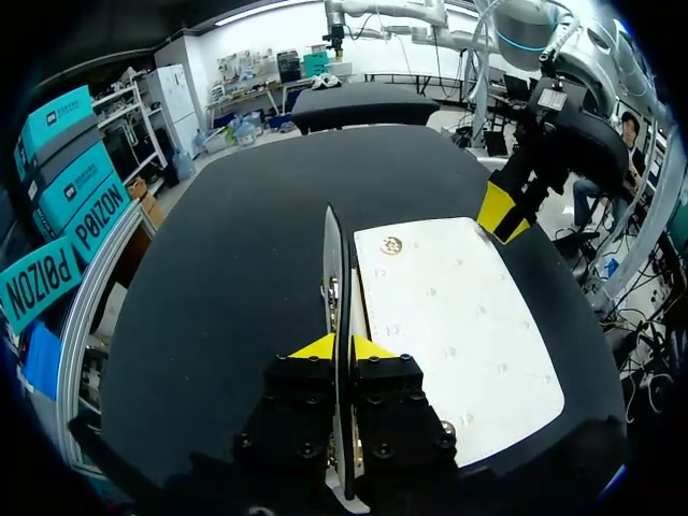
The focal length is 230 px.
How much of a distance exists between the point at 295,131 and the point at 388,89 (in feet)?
7.82

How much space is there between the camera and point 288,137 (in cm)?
293.9

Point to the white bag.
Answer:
(452, 321)

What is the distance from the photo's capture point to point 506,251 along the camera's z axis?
0.781 feet

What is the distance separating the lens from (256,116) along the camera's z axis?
10.234 ft

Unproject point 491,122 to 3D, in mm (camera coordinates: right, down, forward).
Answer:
(1559, -1413, 1702)

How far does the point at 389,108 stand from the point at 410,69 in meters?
3.88

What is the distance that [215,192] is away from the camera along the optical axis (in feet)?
1.39

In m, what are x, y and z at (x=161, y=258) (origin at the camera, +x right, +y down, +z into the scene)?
(-0.317, 0.004, 0.304)

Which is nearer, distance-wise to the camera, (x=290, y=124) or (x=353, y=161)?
(x=353, y=161)

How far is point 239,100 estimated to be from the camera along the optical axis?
3.13 meters

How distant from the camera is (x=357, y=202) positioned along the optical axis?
0.33 m

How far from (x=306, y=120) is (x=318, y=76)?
114.2 cm

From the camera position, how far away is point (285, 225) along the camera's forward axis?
0.31 metres

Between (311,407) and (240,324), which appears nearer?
(311,407)

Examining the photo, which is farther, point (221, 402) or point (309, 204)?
point (309, 204)

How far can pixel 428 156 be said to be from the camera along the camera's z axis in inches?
16.61

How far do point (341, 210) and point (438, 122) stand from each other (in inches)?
140.14
